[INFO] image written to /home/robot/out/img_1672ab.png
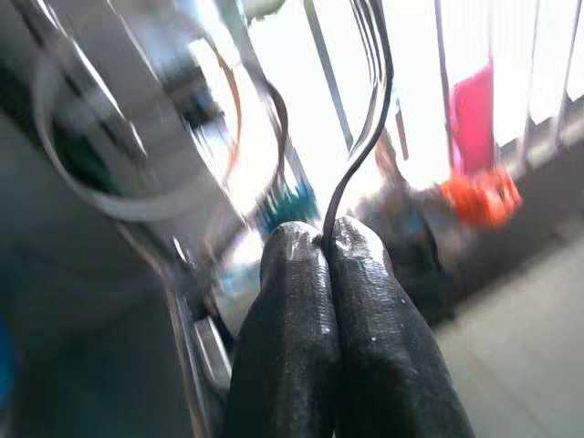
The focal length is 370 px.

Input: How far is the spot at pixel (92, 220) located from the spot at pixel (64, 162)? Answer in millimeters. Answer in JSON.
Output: {"estimate_mm": 82}
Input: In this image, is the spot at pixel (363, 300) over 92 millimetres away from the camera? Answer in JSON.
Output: {"estimate": false}
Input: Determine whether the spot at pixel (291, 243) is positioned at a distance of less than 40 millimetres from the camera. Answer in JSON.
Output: {"estimate": false}
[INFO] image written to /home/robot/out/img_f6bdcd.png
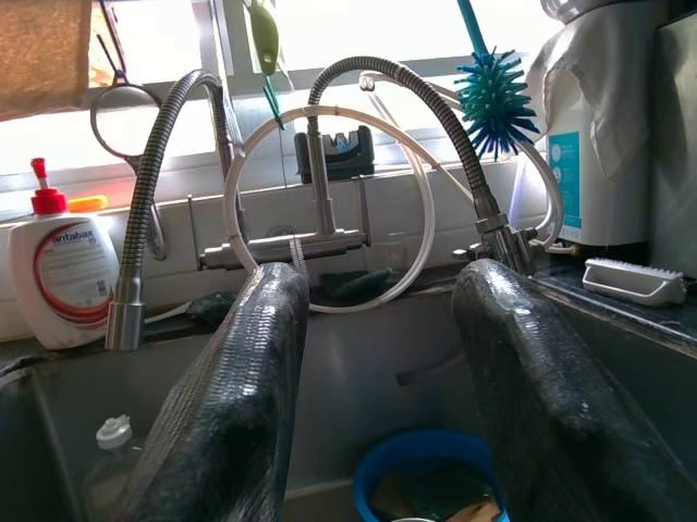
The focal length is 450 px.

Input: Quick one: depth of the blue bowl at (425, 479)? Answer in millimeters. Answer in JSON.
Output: {"estimate_mm": 470}
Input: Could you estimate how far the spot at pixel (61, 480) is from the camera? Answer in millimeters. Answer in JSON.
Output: {"estimate_mm": 429}
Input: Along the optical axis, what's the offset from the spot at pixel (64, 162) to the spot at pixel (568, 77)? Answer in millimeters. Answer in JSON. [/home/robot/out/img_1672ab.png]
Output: {"estimate_mm": 332}
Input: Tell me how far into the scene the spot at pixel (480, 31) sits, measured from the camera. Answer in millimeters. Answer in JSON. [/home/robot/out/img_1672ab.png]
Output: {"estimate_mm": 599}
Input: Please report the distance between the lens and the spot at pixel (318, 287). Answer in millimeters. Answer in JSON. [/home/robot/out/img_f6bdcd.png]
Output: {"estimate_mm": 499}
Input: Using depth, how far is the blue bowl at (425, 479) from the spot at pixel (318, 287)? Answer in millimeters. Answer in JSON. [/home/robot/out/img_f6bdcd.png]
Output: {"estimate_mm": 242}
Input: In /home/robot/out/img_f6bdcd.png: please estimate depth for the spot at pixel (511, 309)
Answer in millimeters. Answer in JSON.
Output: {"estimate_mm": 74}
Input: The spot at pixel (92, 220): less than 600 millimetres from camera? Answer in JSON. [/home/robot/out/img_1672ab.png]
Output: {"estimate": true}
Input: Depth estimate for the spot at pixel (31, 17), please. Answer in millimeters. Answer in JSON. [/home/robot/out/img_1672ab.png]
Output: {"estimate_mm": 324}
